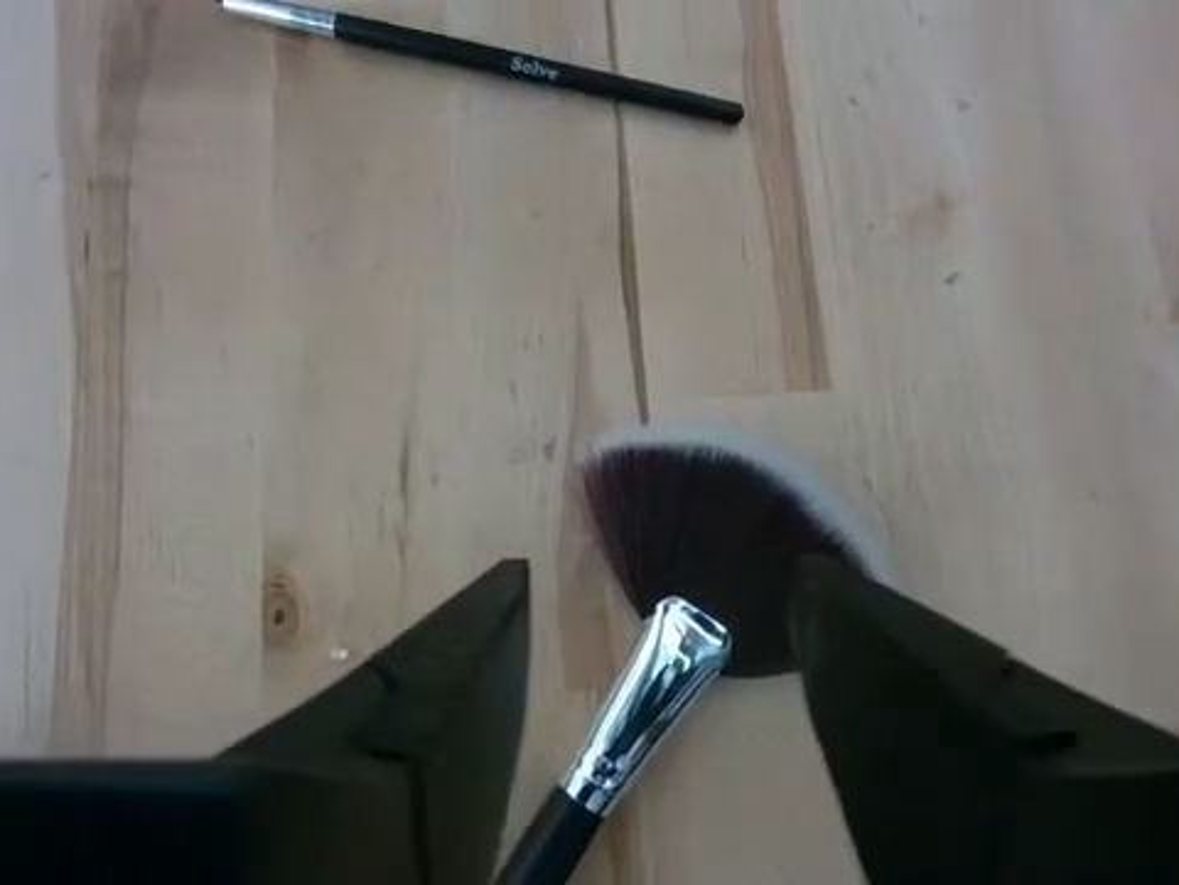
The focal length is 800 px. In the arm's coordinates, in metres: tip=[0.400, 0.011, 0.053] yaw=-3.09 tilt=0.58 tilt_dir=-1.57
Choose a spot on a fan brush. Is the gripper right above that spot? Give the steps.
Fan brush: pixel (696, 554)
Where the gripper would land: (632, 604)
Offset right in the image ≈ 0.014 m
Offset up in the image ≈ 0.010 m
Image right, in the arm's axes = (cos(yaw), sin(yaw)) = (cos(-3.09), sin(-3.09)) = (-0.999, -0.052)
Image up, in the arm's axes = (-sin(yaw), cos(yaw)) = (0.052, -0.999)
Move = offset right × image right + offset up × image up = 0.014 × (-0.999, -0.052) + 0.010 × (0.052, -0.999) = (-0.013, -0.011) m
New position = tip + move = (0.400, 0.011) + (-0.013, -0.011) = (0.387, 0.000) m
Length of the move = √((-0.013)² + (-0.011)²) = 0.017 m
Lined up (within 0.02 m)? 0.017 < 0.02, so yes
